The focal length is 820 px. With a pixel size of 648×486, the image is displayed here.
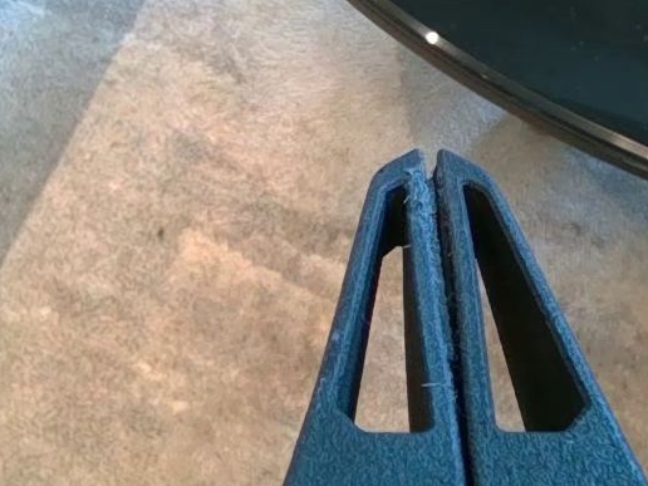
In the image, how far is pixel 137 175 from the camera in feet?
2.650

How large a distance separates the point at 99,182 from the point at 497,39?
579 millimetres

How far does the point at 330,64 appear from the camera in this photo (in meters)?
0.806

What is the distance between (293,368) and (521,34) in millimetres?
461

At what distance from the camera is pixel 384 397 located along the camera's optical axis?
0.667 meters

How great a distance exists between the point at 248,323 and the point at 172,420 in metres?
0.106

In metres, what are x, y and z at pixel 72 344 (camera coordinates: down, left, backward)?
(0.094, 0.232, -0.764)

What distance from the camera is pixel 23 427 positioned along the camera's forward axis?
0.748 m

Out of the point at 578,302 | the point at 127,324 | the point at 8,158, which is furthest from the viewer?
the point at 8,158

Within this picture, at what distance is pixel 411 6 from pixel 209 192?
0.490m

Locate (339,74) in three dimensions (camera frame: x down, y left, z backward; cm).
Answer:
(-16.6, -1.6, -80.1)

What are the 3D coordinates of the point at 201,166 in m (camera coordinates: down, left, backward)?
(-0.075, 0.118, -0.797)

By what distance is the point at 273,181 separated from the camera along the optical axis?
2.553 ft

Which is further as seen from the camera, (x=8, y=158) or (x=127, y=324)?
(x=8, y=158)

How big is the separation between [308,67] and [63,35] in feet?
0.906

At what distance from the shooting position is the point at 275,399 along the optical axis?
28.11 inches

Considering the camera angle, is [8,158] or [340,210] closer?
[340,210]

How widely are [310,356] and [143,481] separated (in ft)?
0.597

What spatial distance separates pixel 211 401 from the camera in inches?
28.48

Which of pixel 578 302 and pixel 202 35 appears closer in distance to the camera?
pixel 578 302

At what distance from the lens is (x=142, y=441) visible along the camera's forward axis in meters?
0.723

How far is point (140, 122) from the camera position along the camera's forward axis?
0.825 meters

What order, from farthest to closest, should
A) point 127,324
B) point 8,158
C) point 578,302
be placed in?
1. point 8,158
2. point 127,324
3. point 578,302
